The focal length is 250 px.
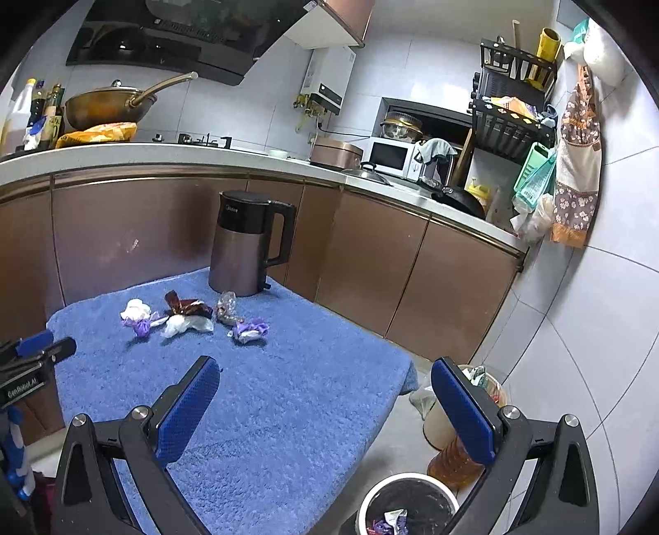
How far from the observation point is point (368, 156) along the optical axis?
1588 mm

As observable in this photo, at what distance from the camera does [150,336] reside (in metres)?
0.385

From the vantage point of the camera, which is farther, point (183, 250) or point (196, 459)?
point (183, 250)

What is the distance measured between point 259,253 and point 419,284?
788 mm

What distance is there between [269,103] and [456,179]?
120.4 cm

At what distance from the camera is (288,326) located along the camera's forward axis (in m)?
0.542

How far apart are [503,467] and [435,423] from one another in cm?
95.9

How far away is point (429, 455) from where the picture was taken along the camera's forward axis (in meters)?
0.746

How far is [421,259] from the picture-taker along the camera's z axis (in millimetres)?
1075

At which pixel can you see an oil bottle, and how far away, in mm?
[453, 461], 581 mm

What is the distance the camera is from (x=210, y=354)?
1.319 ft

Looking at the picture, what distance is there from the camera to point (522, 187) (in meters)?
0.643

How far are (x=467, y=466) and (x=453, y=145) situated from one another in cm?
180.7

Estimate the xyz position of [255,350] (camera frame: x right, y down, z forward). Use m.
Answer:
(-0.130, 0.119, 0.447)

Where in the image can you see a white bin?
(406, 504)

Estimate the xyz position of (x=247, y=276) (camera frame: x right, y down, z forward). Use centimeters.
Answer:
(-19.0, -2.3, 59.4)

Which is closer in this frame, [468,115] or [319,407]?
[319,407]

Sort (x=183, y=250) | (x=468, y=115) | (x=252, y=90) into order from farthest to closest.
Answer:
(x=468, y=115) → (x=252, y=90) → (x=183, y=250)

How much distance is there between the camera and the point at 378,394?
41.1cm
